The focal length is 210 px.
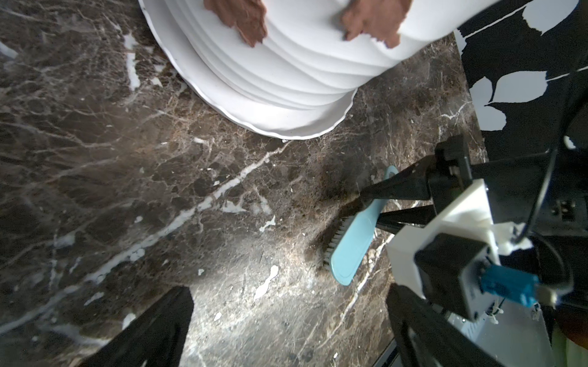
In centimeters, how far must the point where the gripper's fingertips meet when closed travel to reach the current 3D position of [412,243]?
7.7

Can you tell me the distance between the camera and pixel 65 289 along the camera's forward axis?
0.110 metres

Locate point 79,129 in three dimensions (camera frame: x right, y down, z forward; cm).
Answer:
(-12.4, -2.7, 12.2)

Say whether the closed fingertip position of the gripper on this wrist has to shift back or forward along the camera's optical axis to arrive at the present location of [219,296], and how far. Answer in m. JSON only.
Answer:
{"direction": "forward", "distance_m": 0.054}

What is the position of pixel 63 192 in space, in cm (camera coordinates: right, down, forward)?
(-12.6, 0.8, 11.5)

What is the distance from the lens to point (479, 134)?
50.5 centimetres

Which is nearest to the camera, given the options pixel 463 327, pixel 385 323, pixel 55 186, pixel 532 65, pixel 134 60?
pixel 55 186

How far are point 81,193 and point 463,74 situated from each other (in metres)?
0.706

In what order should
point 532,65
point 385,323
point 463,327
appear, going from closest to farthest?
point 385,323
point 463,327
point 532,65

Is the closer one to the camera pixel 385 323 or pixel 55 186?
pixel 55 186

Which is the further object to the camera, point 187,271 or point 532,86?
point 532,86

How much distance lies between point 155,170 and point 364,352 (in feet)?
0.841

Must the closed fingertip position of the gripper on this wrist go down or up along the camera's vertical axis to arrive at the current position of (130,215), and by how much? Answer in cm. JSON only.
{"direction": "up", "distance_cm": 2.9}

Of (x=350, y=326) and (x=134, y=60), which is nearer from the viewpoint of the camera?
(x=134, y=60)

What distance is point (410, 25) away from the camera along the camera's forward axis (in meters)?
0.095

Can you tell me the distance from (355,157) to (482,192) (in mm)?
125

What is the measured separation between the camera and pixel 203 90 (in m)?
0.146

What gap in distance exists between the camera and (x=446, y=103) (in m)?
0.424

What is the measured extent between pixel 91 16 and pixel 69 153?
0.279 feet

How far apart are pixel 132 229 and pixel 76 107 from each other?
76mm

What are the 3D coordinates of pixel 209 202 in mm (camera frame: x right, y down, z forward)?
(-60, 17, 154)

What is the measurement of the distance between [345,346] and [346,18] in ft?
0.821

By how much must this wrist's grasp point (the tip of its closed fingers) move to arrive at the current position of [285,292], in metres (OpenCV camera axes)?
(-0.004, 0.042, 0.082)

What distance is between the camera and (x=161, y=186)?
0.459 ft

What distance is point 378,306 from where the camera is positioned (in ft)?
0.775

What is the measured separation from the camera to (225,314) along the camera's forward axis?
150mm

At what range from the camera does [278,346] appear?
0.550 ft
